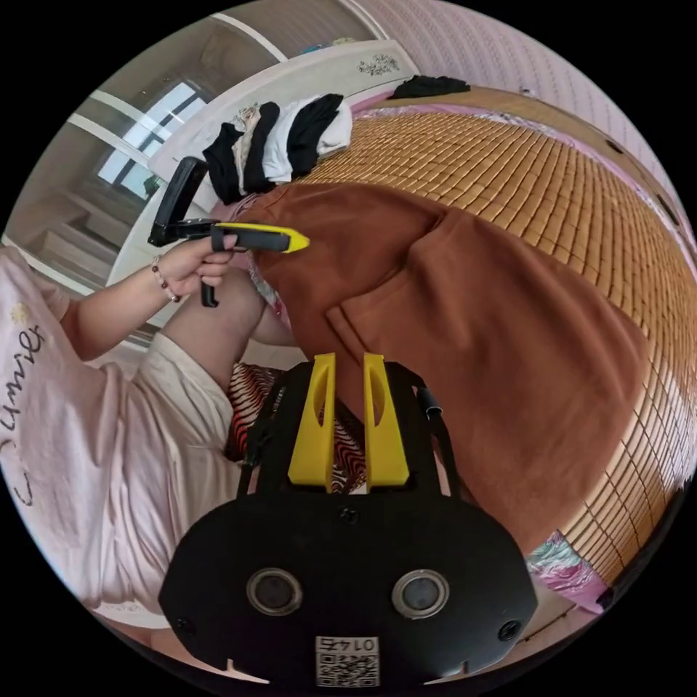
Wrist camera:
Q1. Give me the depth of pixel 473,214. (Unit: cm) Round it.
A1. 24 centimetres

Q2. What's the spatial distance between pixel 355,259 and pixel 404,449? (Unit: cm) Round it.
A2. 27 centimetres

Q3. Determine whether pixel 393,417 is positioned farther from the camera than pixel 518,451. Reply YES or NO.
A3. NO

Q4. Looking at this photo, what's the depth of pixel 440,235? (Unit: cm) Round it.
A4. 23 centimetres

